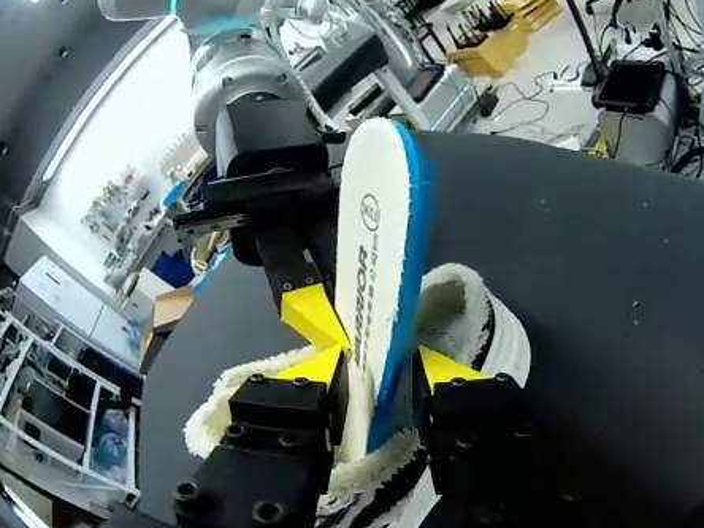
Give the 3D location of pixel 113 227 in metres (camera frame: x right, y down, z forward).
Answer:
(-3.340, -0.397, 3.796)

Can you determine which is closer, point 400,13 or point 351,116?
point 400,13

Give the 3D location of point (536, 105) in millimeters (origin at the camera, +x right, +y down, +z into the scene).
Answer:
(923, -784, 1362)

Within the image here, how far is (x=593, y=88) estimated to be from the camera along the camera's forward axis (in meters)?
1.12

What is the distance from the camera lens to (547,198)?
19.2 cm

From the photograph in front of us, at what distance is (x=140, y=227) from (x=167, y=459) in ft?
14.37

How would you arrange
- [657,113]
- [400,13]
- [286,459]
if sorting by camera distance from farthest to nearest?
[400,13] → [657,113] → [286,459]

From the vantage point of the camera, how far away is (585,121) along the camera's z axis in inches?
42.51

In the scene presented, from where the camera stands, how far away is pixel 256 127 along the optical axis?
19.0 centimetres

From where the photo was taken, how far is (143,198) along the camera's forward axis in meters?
3.89

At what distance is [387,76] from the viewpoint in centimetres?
127.3

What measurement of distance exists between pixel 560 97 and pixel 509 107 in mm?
305

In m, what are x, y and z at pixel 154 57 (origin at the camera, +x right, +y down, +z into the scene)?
(-2.725, -2.608, 3.265)

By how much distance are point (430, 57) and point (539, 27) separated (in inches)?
38.43

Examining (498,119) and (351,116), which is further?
(351,116)

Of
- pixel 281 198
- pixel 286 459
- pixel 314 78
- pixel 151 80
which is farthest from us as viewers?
pixel 151 80

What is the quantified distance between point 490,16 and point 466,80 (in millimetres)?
621

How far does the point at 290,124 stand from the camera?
0.645 ft

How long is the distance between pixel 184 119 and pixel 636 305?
4795 millimetres

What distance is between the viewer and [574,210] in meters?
0.17

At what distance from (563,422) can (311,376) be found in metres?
0.12

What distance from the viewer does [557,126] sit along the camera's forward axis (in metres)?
1.19

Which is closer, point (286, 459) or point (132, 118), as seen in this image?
point (286, 459)
